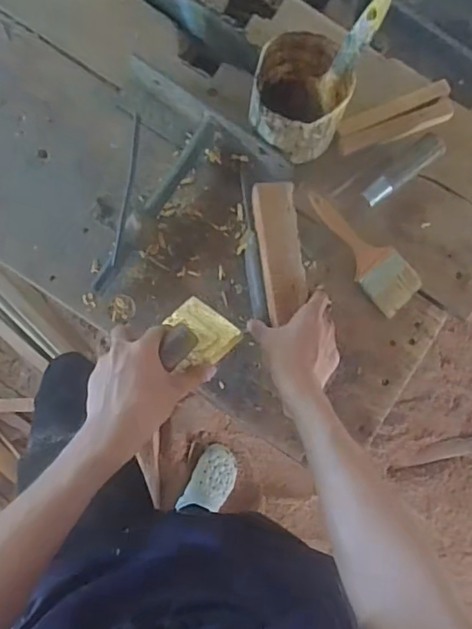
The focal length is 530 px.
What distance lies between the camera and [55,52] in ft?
2.485

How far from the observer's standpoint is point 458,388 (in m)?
1.493

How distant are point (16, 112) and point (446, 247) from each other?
0.608 m

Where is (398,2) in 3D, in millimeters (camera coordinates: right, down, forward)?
(247, -467, 848)

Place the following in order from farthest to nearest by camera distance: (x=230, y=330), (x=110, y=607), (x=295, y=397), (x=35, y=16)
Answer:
(x=35, y=16), (x=230, y=330), (x=295, y=397), (x=110, y=607)

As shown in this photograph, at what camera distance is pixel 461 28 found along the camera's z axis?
848mm

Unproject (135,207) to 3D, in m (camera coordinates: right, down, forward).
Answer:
(-0.125, -0.132, 0.687)

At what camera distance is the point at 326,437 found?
0.507 meters

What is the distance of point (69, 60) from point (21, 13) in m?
0.096

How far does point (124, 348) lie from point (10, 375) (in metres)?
1.093

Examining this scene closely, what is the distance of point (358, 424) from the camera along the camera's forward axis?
0.678 metres

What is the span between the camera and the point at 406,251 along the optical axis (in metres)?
0.732

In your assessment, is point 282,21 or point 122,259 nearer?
point 122,259

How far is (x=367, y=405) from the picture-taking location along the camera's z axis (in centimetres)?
68.4

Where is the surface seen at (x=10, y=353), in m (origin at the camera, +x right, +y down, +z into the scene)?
(-0.629, 0.115, 1.481)

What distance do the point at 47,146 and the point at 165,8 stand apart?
0.828 feet

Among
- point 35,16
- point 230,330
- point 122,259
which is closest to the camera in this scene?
point 230,330

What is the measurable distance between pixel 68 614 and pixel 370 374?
452 mm

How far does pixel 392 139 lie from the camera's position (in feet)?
2.362

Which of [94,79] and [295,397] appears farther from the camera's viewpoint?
[94,79]

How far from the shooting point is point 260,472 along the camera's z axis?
4.601ft

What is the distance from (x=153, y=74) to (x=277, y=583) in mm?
634

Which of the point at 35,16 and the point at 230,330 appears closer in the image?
the point at 230,330
